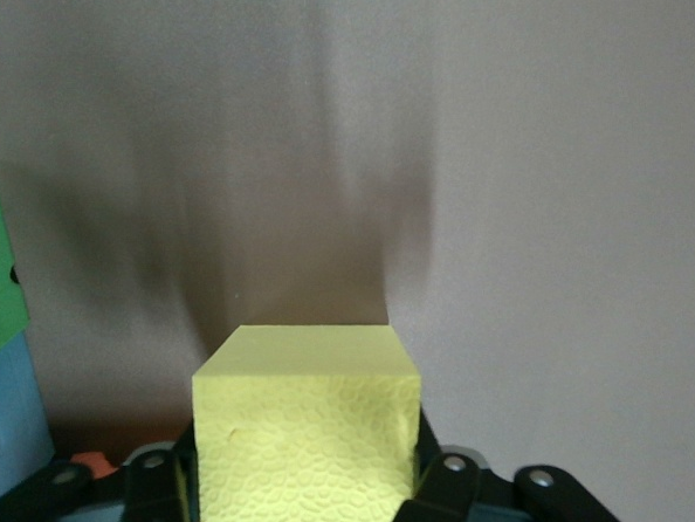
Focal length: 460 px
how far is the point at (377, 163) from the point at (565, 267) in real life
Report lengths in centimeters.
8.8 cm
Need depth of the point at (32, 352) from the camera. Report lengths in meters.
0.167 m
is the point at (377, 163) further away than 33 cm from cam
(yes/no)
no
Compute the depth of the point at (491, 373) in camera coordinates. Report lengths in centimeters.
19.5 cm
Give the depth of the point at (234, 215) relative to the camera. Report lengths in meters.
0.157 m
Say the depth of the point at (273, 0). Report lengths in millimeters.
136 mm
